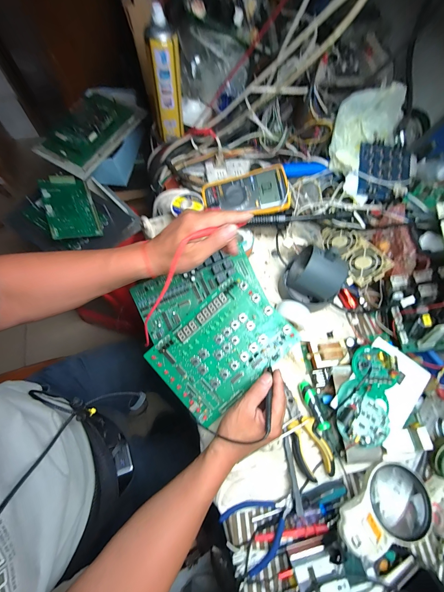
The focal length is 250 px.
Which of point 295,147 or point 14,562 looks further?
point 295,147

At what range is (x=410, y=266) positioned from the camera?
434 millimetres

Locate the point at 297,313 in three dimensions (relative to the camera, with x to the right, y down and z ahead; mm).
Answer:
(131, 39, 438)

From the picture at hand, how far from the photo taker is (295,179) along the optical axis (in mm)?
604

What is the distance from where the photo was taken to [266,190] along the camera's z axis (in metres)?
0.55

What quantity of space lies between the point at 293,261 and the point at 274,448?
0.33 metres

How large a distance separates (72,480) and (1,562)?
122 millimetres

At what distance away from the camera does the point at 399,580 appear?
275 millimetres

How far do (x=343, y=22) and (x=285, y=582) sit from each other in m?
0.80

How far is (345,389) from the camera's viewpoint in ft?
1.25

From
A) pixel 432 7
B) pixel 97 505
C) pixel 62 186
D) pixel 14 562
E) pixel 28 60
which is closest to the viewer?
pixel 14 562

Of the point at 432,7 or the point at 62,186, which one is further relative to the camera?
the point at 62,186

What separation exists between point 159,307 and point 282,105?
602mm

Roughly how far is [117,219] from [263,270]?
0.47m

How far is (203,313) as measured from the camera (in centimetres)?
41.5

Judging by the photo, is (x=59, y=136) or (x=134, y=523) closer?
(x=134, y=523)

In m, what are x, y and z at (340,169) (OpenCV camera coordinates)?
(0.243, -0.251, 0.562)

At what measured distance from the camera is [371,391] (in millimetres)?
371

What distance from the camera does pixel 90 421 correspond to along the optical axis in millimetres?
377

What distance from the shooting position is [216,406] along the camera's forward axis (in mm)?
380

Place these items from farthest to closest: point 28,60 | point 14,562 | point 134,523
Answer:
1. point 28,60
2. point 134,523
3. point 14,562

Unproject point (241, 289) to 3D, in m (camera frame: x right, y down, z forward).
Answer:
(0.031, -0.003, 0.428)

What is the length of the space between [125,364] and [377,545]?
0.53 m
